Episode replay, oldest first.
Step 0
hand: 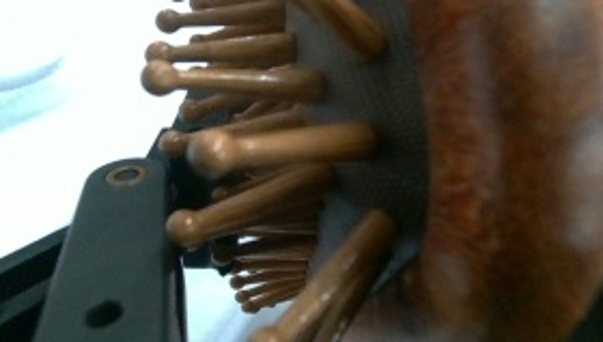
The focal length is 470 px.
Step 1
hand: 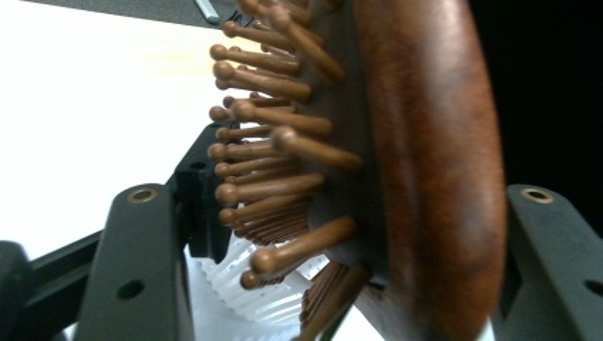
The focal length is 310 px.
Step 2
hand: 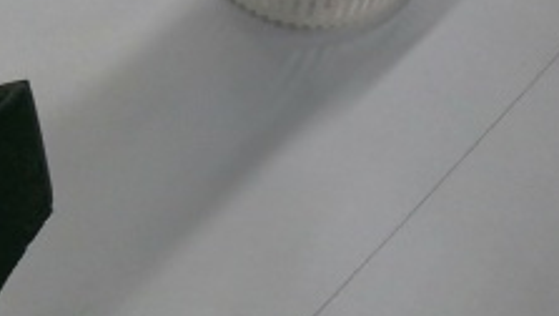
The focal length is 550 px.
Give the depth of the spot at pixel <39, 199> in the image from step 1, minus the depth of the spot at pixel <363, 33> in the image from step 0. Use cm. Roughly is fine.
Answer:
10
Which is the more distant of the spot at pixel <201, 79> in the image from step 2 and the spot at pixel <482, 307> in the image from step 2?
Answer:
spot at pixel <201, 79> in the image from step 2
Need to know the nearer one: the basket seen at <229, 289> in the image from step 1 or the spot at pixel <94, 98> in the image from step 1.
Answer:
basket seen at <229, 289> in the image from step 1
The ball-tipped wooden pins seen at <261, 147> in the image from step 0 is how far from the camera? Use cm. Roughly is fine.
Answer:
7
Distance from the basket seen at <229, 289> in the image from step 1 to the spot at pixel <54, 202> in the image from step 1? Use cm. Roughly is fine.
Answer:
11
